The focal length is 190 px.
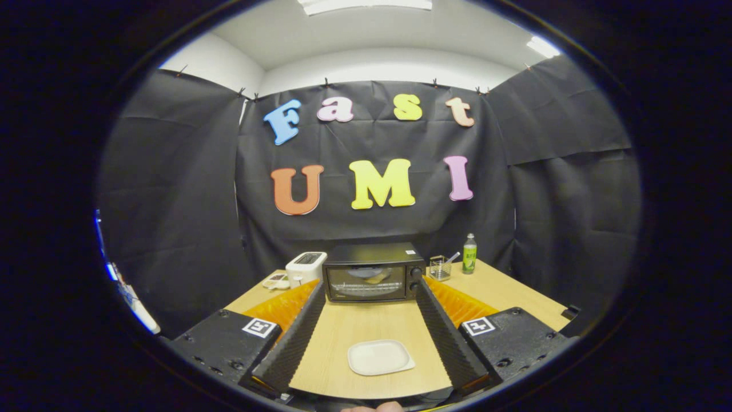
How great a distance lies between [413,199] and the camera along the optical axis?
0.99 m

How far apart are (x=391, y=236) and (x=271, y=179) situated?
2.512ft

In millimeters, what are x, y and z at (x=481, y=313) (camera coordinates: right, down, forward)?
(64, 65, 78)

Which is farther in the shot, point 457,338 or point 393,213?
point 393,213

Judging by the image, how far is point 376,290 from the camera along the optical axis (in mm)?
576

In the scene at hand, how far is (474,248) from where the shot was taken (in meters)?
0.70

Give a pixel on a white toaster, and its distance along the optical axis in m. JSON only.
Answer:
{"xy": [306, 267], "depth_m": 0.586}

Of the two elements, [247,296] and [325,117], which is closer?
[247,296]

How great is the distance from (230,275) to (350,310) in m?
0.75

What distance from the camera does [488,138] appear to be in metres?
0.98

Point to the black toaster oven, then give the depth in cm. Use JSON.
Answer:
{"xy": [372, 272], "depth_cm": 53.5}

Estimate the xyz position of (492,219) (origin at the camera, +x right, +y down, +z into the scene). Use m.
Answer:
(0.756, 0.040, 0.991)

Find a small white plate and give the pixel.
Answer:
[380, 357]

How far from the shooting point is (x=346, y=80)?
1.01 metres

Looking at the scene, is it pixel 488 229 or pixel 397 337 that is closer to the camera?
pixel 397 337

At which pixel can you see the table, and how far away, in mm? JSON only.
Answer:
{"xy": [503, 289], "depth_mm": 519}

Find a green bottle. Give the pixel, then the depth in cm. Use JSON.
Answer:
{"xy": [469, 254], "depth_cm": 70.5}

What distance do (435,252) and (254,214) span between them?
105.5cm

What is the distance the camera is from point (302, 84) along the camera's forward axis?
1.00m

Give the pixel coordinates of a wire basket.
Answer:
(438, 267)

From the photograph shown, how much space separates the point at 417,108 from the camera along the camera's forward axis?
995 millimetres

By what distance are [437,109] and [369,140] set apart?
1.790 feet

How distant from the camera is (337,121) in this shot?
0.99 meters
